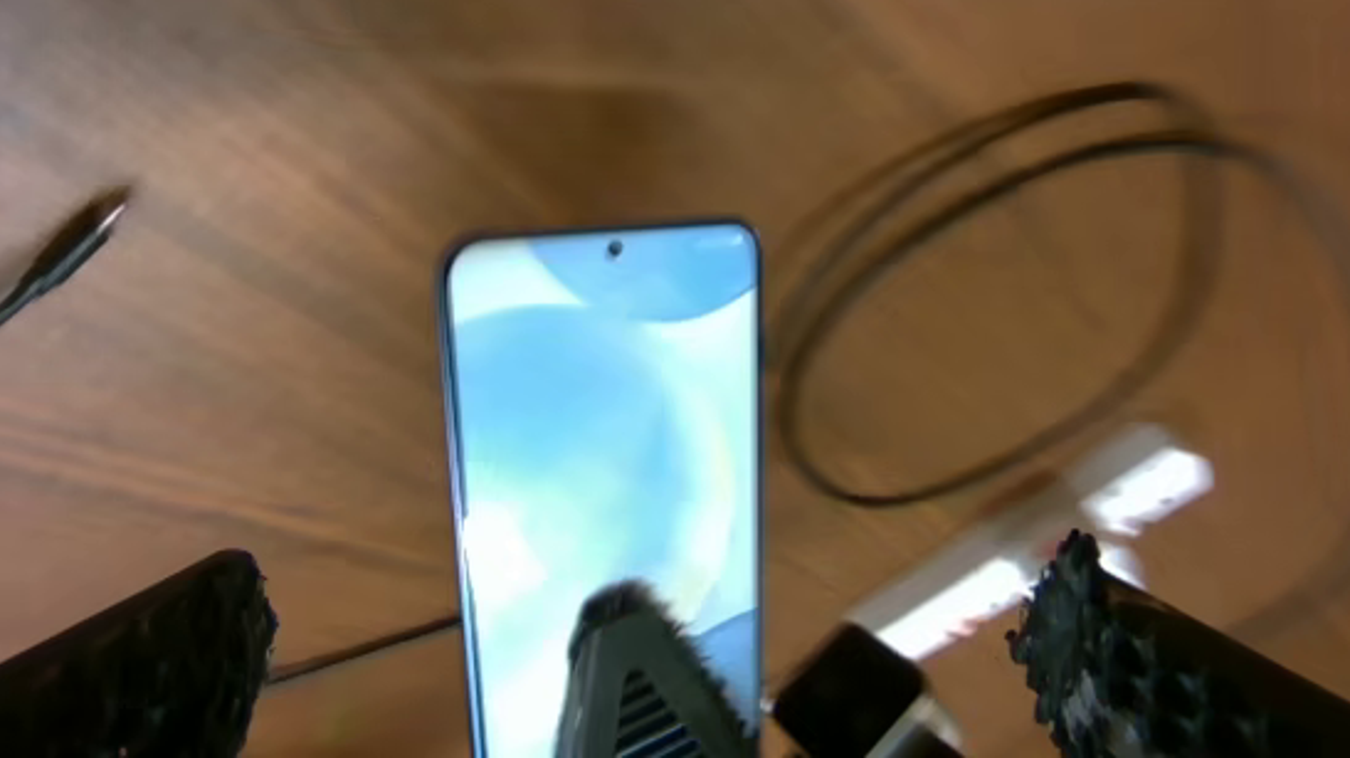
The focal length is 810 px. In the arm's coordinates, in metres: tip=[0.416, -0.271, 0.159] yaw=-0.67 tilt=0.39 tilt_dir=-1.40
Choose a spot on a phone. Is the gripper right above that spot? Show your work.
Phone: at (598, 317)
Where the gripper would land: (543, 238)
Offset right in the image ≈ 0.009 m
Offset up in the image ≈ -0.019 m
Image right, in the arm's axes = (cos(yaw), sin(yaw)) = (cos(-0.67), sin(-0.67)) = (0.784, -0.621)
Image up, in the arm's axes = (-sin(yaw), cos(yaw)) = (0.621, 0.784)
Move = offset right × image right + offset up × image up = 0.009 × (0.784, -0.621) + (-0.019) × (0.621, 0.784) = (-0.005, -0.020) m
Goal = tip + move = (0.416, -0.271) + (-0.005, -0.020) = (0.411, -0.291) m
Length of the move = √((-0.005)² + (-0.020)²) = 0.021 m
Lined up (within 0.02 m)? 0.021 ≥ 0.02, so no
